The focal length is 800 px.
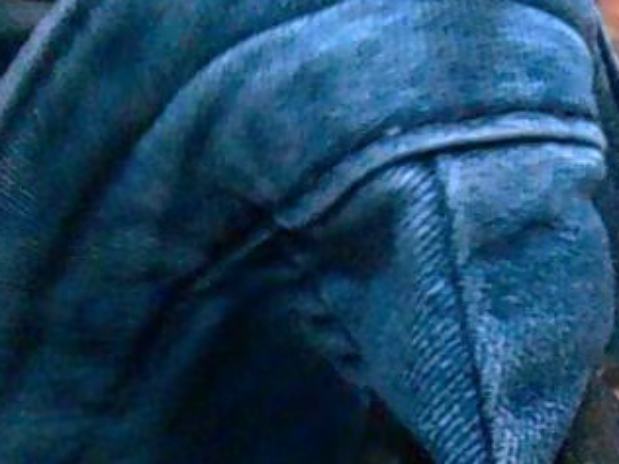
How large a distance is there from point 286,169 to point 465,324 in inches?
1.20

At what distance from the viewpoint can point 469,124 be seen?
80mm

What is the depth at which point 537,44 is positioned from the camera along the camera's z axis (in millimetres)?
83

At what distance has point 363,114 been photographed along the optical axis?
84 millimetres

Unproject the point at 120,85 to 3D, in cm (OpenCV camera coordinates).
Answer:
(-2.1, -1.6, 9.5)

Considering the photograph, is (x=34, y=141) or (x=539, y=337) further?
(x=34, y=141)

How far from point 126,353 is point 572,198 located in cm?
6.7

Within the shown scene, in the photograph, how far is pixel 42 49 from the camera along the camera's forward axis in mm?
95

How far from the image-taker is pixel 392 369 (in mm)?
71

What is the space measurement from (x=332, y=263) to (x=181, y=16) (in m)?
0.032

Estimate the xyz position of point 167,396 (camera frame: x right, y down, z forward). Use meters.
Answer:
(-0.021, 0.025, 0.119)

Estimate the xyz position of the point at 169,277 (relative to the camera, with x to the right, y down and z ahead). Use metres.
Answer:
(-0.018, 0.006, 0.105)

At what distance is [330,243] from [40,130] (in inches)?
1.40

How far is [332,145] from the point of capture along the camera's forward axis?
0.086 metres

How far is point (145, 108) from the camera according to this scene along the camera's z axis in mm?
95

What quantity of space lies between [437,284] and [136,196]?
4.3 cm

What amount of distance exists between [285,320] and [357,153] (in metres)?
0.031

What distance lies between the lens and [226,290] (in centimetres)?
10.7

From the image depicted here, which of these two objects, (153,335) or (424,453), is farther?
(153,335)

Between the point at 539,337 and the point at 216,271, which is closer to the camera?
the point at 539,337

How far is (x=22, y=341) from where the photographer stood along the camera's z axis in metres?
0.105
